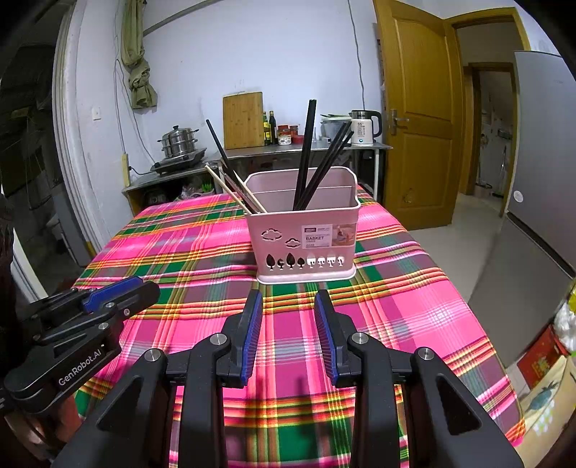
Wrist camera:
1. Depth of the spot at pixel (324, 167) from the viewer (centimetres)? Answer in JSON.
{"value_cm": 23.7}
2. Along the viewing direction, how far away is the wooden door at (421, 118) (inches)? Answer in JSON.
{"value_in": 48.1}
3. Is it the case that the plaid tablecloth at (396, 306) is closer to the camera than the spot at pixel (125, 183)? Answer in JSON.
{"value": true}
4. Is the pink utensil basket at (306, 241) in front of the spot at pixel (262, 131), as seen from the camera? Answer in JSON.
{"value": true}
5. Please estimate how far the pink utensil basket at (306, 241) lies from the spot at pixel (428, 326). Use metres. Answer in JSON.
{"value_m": 0.196}
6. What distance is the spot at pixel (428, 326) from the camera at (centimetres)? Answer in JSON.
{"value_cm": 21.9}
